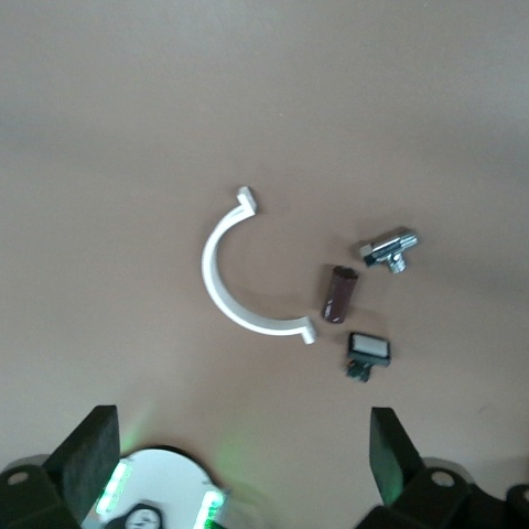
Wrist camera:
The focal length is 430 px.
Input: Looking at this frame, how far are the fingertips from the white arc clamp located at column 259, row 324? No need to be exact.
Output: Around 0.35 m, I'd say.
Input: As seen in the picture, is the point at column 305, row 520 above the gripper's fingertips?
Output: No.
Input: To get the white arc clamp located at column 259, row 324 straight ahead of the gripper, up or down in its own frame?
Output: Move down.
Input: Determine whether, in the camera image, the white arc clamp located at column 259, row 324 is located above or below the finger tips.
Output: The white arc clamp located at column 259, row 324 appears above the finger tips in the camera image.
